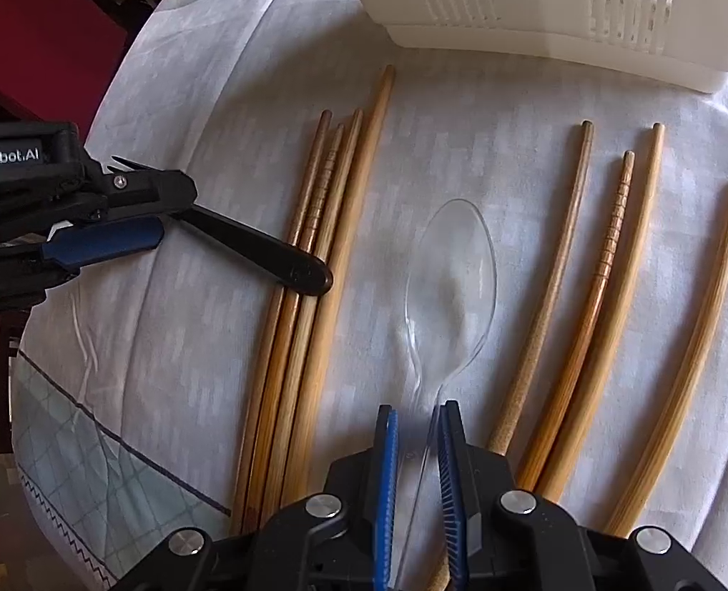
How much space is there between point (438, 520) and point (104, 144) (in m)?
0.290

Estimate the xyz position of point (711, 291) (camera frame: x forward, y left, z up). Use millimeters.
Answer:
(96, -98, 2)

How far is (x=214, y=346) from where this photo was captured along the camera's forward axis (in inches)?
6.60

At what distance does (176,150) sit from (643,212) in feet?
0.686

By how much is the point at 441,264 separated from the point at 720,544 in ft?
0.413

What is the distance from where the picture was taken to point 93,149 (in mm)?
253

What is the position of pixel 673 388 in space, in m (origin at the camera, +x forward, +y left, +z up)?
(0.098, -0.085, -0.025)

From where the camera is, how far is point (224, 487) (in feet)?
0.509

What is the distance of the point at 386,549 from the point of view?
0.071 m

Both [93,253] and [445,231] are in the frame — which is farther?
[93,253]

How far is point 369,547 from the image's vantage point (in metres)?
0.071

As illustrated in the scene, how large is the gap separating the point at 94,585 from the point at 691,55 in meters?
0.373

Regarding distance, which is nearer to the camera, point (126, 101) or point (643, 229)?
point (643, 229)

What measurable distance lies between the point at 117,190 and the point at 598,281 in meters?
0.160

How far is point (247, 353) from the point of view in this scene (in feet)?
0.525

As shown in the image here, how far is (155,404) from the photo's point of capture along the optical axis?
0.582 ft

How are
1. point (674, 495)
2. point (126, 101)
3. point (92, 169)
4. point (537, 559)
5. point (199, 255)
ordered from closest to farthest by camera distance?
point (537, 559) < point (674, 495) < point (92, 169) < point (199, 255) < point (126, 101)

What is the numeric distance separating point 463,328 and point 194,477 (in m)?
0.124

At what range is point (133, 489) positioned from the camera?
177 millimetres

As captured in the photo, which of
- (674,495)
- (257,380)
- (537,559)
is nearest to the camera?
(537,559)

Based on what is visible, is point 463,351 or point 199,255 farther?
point 199,255

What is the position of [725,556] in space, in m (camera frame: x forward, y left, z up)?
(0.079, -0.104, -0.077)

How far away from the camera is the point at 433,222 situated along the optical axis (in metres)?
0.138
